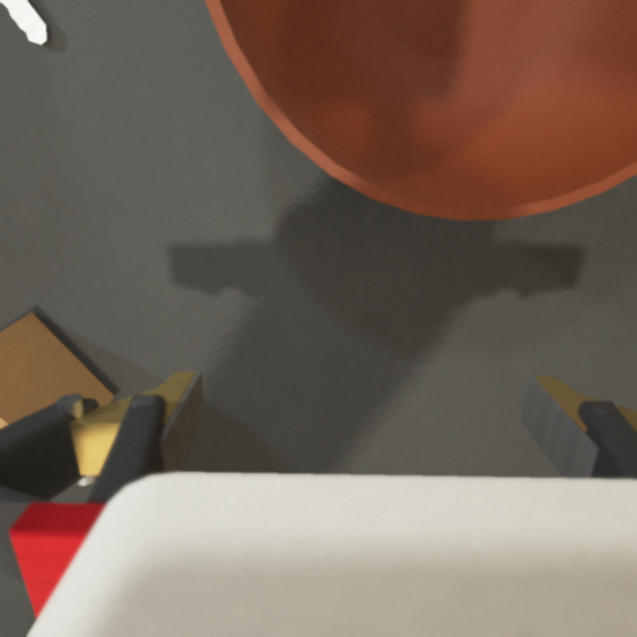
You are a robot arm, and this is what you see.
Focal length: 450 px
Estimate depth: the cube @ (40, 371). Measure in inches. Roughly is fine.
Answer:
It's 7 inches away.
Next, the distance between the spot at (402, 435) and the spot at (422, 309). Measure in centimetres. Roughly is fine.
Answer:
roughly 6 centimetres
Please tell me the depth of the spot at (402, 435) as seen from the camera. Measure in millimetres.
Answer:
Maybe 209 millimetres.
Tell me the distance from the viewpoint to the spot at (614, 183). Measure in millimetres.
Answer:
Estimated at 114 millimetres.
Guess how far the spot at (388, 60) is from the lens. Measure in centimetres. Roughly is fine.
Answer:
Around 14 centimetres.
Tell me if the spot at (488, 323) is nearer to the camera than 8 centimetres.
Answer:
no
